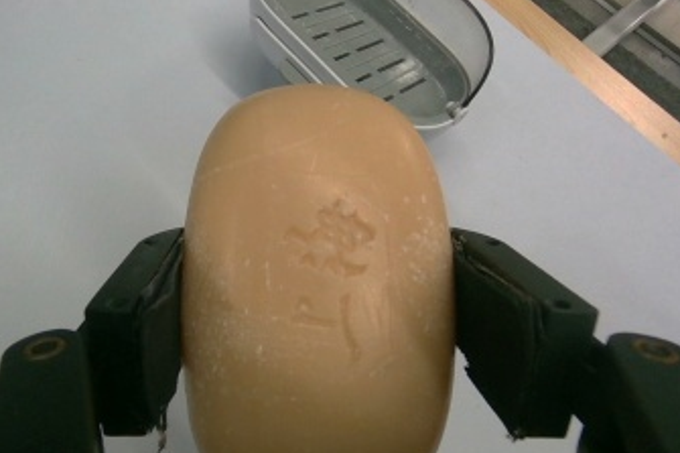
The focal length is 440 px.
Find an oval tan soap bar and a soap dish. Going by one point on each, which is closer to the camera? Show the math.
Oval tan soap bar: pixel (317, 287), depth ≈ 7.7 cm
Soap dish: pixel (378, 47), depth ≈ 23.6 cm
Comparison: 7.7 < 23.6
Closer: oval tan soap bar
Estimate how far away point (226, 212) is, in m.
0.08
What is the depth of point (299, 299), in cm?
7.7
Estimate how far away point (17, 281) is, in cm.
20.4
